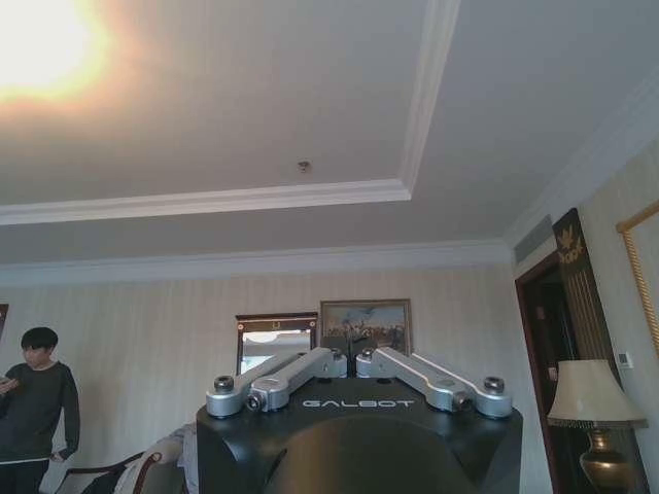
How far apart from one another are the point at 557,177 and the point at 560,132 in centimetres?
52.6

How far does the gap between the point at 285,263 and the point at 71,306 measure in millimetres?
2164

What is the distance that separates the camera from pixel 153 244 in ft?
11.87

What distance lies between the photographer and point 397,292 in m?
3.69

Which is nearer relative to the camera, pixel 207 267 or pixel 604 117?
pixel 604 117

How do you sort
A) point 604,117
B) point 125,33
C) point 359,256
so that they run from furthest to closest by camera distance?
1. point 359,256
2. point 604,117
3. point 125,33

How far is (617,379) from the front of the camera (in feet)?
7.27

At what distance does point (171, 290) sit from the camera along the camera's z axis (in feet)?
12.78

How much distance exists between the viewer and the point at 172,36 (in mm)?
1703

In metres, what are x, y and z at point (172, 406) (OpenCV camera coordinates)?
(-1.343, 1.373, 3.534)

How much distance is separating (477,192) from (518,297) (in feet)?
4.05

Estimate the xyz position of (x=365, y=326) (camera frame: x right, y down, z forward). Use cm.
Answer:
(36.0, 68.2, 361.0)

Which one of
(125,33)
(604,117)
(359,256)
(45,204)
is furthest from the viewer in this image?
(359,256)

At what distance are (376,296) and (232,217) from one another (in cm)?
148.5

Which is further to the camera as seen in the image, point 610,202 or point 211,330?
point 211,330

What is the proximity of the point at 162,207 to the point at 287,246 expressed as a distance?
116.6 cm

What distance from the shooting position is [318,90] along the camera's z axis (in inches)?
79.75

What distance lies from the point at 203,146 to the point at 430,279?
7.576 feet

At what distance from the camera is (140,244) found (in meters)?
3.61

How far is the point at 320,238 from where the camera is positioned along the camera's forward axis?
3.58 metres

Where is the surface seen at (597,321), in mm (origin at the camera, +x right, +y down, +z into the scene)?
(1611, 420, 2356)

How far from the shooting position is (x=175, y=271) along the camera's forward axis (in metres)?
3.96

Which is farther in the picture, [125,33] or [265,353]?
[265,353]
